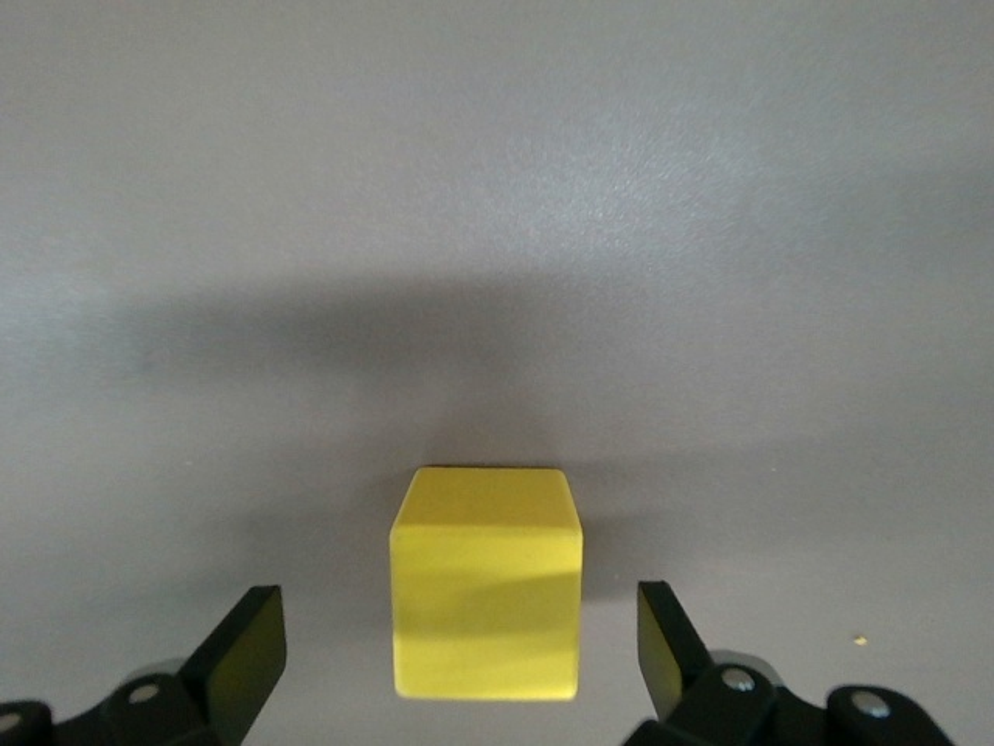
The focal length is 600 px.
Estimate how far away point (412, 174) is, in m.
0.179
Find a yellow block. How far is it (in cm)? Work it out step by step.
Pixel: (485, 540)
Edge pixels: (486, 468), (486, 698)
Size in the image = 698 - 468 = 230 px
Physical size ≈ 6.5 cm
Distance from the camera = focal length * physical size / size in the image = 600 * 6.5 / 230 = 17.0 cm
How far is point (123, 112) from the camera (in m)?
0.177
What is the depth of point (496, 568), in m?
0.157
